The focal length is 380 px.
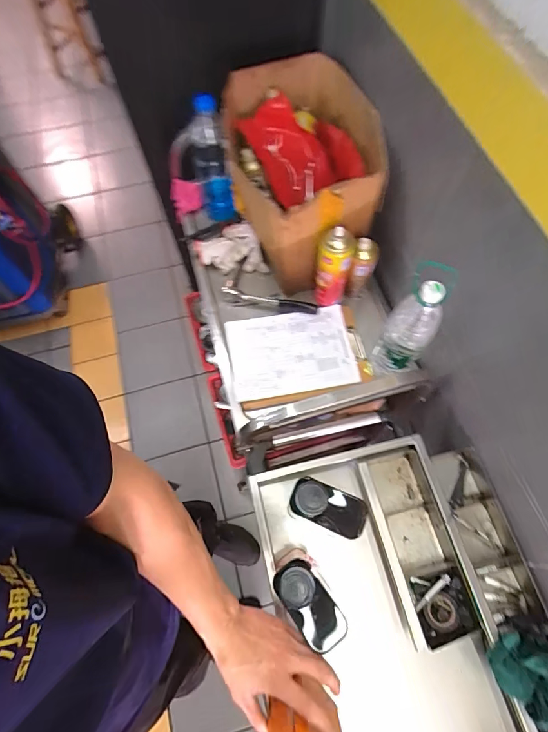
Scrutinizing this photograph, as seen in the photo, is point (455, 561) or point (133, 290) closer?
point (455, 561)

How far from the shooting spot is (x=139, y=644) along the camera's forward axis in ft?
1.429

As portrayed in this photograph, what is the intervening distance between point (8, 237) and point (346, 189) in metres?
1.249

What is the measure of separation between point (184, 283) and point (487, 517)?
5.298 feet

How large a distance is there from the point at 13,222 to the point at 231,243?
900 mm

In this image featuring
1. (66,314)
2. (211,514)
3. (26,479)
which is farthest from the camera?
(66,314)

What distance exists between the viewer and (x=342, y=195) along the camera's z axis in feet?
2.401

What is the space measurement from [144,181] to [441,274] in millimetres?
2145

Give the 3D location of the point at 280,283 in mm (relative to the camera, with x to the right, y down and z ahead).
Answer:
(18, -218, 1013)

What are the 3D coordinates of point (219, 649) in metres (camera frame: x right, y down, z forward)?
(-0.070, 0.362, 0.488)

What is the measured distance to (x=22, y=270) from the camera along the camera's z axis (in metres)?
1.418

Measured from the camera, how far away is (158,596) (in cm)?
48.4

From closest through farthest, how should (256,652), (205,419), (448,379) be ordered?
1. (256,652)
2. (448,379)
3. (205,419)

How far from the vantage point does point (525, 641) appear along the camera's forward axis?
620 mm

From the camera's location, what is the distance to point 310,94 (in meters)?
0.913

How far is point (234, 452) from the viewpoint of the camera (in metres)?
1.389

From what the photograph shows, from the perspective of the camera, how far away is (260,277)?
1.033 metres

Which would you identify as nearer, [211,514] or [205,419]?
[211,514]

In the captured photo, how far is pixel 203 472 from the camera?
1.572 meters

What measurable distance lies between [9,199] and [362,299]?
133.4cm

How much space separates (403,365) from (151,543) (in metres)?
0.599

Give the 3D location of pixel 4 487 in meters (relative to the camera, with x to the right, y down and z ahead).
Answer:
(-0.160, 0.072, 0.226)
